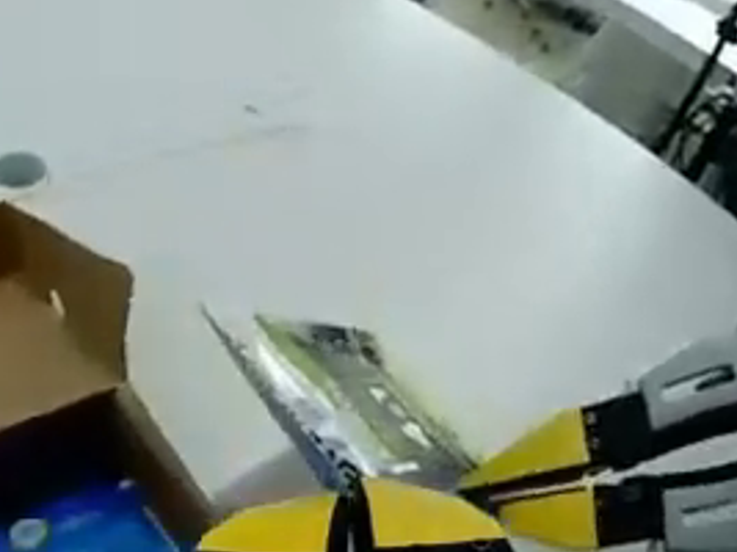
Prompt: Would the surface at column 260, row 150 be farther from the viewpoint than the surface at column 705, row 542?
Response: yes

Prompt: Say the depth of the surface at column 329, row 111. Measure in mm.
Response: 526

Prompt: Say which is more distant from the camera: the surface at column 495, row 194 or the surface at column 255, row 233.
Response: surface at column 495, row 194

